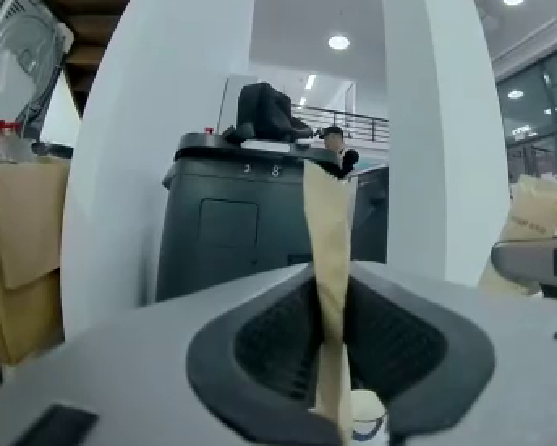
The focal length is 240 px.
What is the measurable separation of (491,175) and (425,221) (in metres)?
0.184

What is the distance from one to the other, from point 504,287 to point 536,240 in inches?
1.98

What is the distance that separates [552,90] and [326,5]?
549.1 centimetres

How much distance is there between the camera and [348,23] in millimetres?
3749

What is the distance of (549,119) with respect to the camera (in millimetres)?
2947

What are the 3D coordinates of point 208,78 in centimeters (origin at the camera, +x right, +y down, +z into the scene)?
(-46.6, -83.6, 131.0)

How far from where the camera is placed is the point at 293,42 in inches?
182.50

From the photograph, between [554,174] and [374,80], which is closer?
[554,174]

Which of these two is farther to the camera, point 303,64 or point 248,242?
point 303,64

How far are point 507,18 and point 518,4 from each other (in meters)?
0.424

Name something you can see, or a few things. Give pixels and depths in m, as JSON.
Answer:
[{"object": "dark bin", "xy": [229, 214], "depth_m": 0.676}]

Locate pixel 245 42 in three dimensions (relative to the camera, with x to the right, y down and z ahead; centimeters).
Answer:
(-47.3, -197.8, 229.3)

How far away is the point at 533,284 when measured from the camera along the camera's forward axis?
13.2cm

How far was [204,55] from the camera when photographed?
1122mm

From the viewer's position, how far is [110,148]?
1.909 ft

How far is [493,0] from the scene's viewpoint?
6.876 feet

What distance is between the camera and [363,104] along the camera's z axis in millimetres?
5805

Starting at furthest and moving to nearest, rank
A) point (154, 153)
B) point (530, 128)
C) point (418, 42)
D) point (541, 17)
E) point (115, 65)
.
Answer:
point (530, 128) → point (541, 17) → point (154, 153) → point (115, 65) → point (418, 42)
